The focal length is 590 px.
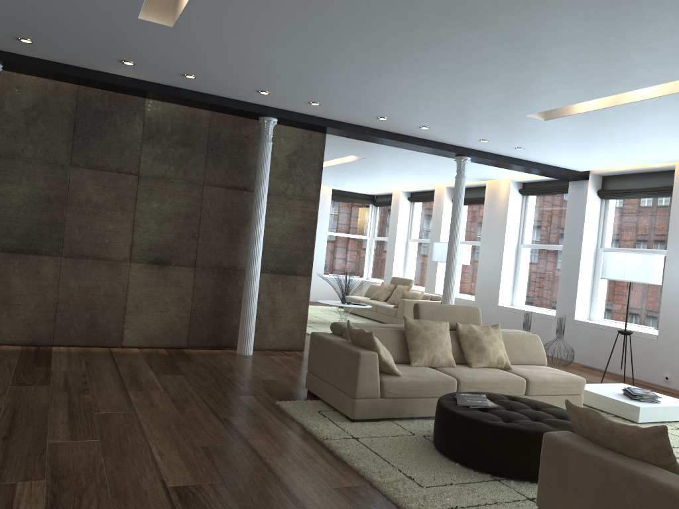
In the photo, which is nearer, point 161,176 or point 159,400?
point 159,400

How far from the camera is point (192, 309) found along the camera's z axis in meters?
7.13

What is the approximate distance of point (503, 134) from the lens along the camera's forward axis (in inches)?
283

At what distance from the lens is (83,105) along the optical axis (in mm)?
6505

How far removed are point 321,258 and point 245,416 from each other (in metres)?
10.7

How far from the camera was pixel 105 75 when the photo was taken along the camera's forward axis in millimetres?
6192

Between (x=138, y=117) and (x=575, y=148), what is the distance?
5.40 meters

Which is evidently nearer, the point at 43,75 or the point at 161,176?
the point at 43,75

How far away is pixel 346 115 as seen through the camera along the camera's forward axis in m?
7.04

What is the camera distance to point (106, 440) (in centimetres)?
380

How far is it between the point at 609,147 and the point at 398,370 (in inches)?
173

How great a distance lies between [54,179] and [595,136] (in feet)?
20.0

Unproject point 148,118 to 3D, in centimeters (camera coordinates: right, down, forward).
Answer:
(-221, -158, 681)

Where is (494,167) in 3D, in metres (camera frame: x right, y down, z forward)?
(2.53, -1.43, 9.63)

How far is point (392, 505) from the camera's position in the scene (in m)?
3.25

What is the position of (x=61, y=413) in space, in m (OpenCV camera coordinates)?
(-2.00, 1.15, 4.24)

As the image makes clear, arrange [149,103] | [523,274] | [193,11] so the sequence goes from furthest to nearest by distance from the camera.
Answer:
[523,274] > [149,103] > [193,11]

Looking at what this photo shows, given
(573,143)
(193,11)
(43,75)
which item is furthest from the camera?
(573,143)

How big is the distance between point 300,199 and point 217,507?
16.6ft

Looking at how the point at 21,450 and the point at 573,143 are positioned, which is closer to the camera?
the point at 21,450

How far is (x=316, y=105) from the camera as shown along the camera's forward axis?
21.9 ft

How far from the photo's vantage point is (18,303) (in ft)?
20.8

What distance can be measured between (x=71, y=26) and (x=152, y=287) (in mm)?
3064
